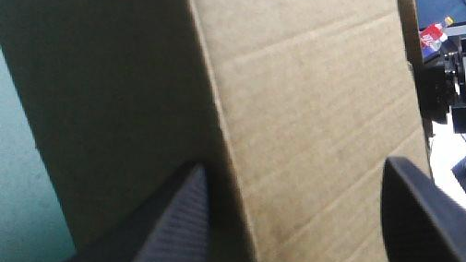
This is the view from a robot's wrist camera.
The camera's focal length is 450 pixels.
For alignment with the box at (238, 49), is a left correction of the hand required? Yes
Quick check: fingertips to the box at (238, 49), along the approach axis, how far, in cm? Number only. 1.3
